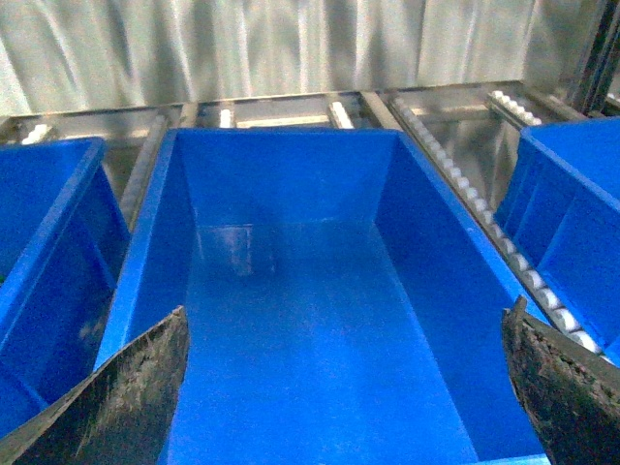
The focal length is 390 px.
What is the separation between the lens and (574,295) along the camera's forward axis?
19.79 inches

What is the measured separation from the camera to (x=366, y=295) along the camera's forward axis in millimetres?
558

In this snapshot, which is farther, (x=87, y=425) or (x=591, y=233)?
(x=591, y=233)

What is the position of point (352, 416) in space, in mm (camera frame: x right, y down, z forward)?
(45, 193, 415)

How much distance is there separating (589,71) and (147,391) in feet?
3.881

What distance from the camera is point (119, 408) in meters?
0.073

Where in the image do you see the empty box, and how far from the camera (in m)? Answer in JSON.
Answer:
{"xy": [156, 233], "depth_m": 0.407}

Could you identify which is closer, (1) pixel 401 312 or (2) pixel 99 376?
(2) pixel 99 376

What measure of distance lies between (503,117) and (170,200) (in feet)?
3.042

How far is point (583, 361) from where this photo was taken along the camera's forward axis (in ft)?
0.246

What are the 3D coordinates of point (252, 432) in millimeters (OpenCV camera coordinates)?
(-60, 202, 396)

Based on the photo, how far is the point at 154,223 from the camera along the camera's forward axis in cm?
40.2

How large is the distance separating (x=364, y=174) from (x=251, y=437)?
42.5cm

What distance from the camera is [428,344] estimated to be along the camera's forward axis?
1.578ft

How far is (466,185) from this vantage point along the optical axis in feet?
2.280

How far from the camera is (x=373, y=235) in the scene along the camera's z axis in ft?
2.173

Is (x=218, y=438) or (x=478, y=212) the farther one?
(x=478, y=212)

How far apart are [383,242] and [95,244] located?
42.0 centimetres
